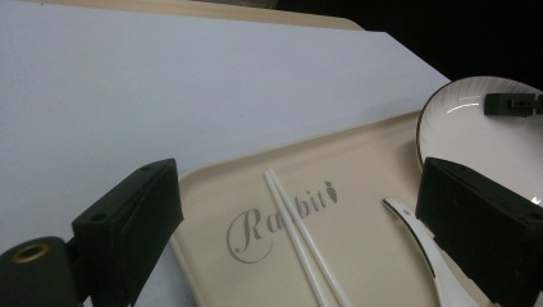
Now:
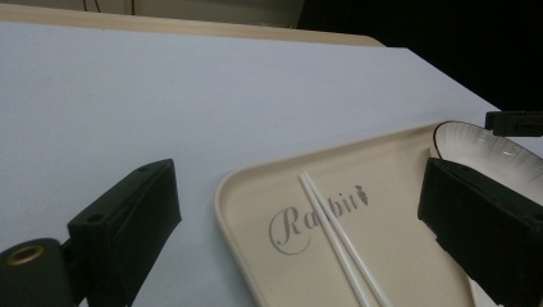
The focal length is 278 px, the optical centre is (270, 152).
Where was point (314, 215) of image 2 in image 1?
[278, 217]
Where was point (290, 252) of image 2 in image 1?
[249, 260]
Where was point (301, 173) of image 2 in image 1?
[266, 170]
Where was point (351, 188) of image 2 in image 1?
[320, 185]
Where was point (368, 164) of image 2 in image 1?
[339, 157]
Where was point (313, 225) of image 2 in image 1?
[276, 228]
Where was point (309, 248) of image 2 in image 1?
[270, 255]
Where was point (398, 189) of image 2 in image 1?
[370, 184]
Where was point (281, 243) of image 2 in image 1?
[239, 251]
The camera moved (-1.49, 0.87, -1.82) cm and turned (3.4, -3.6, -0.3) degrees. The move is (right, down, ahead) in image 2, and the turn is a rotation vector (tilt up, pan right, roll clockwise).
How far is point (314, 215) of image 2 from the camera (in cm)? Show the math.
In image 1: (278, 217)
Lens distortion: small
Without the rotation = (278, 217) rotated by (-3.4, 3.6, 0.3) degrees = (295, 235)
Disparity in y = 235 - 215 = 20 px
Pixels from centre = 235 - 152 = 83 px
Depth = (focal length * move down - pixels from centre * move ahead) / disparity = (278 * 0.87 - 83 * (-1.82)) / 20 = (241.86 - (-151.06)) / 20 = 392.92 / 20 = 19.6 cm
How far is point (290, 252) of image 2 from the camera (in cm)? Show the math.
In image 1: (249, 260)
Lens distortion: small
Without the rotation = (249, 260) rotated by (-3.4, 3.6, 0.3) degrees = (266, 279)
Disparity in y = 279 - 252 = 27 px
Pixels from centre = 279 - 152 = 127 px
Depth = (focal length * move down - pixels from centre * move ahead) / disparity = (278 * 0.87 - 127 * (-1.82)) / 27 = (241.86 - (-231.14)) / 27 = 473 / 27 = 17.5 cm
